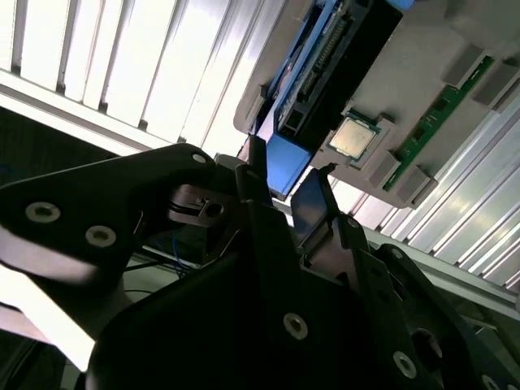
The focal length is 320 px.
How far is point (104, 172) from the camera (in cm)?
8.3
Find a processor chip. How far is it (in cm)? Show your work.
Position in the image: (354, 136)
Edge pixels: (342, 153), (363, 122)
Apparent span = √((363 − 342)² + (153 − 122)²) = 37 px
True span ≈ 3.3 cm
Depth = focal length × true span ÷ apparent span = 320 × 3.3 ÷ 37 = 28.5 cm
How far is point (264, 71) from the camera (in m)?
0.279
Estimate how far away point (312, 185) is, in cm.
14.5
